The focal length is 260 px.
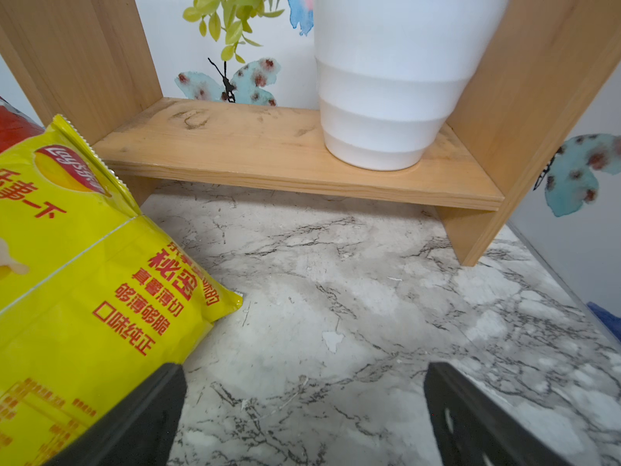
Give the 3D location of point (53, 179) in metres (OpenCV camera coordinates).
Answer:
(-0.136, -0.026, 0.131)

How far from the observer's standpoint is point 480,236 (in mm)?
231

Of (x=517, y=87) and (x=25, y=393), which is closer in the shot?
(x=25, y=393)

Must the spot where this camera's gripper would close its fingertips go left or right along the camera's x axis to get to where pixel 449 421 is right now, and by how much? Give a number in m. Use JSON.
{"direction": "right", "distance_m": 0.048}

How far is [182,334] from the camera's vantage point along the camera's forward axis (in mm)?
148

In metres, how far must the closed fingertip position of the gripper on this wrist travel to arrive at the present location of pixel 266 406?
0.085

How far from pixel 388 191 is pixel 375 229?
80 millimetres

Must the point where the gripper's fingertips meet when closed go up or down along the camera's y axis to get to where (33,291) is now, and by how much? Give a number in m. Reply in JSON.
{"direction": "up", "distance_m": 0.026}

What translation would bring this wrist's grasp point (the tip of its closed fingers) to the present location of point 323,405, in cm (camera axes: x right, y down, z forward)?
(1.2, 5.0, 6.9)

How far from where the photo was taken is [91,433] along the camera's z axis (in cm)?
6.0

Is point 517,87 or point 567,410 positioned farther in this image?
point 517,87

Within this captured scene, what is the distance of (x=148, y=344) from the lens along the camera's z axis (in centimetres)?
13.2

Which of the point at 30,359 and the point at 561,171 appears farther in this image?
the point at 561,171

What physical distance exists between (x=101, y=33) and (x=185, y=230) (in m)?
0.179

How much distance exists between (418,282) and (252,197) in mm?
197

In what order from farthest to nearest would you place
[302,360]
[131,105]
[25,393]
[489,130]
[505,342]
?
1. [131,105]
2. [489,130]
3. [505,342]
4. [302,360]
5. [25,393]

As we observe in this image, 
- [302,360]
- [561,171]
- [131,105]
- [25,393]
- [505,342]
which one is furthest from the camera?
[561,171]

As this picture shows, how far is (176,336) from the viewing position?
5.68 inches

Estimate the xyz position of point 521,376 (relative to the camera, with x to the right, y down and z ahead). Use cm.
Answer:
(14.6, 9.3, 18.9)

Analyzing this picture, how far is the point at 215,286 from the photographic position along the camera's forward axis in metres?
0.184

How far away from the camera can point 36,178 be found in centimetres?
12.6

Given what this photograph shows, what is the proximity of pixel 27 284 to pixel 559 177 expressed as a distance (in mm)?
472

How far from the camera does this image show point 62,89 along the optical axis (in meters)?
0.194

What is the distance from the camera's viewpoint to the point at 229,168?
0.685 feet

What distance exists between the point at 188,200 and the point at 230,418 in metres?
0.219

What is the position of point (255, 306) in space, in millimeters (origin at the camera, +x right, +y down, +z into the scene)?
(-45, 55, 209)

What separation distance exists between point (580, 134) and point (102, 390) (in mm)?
459
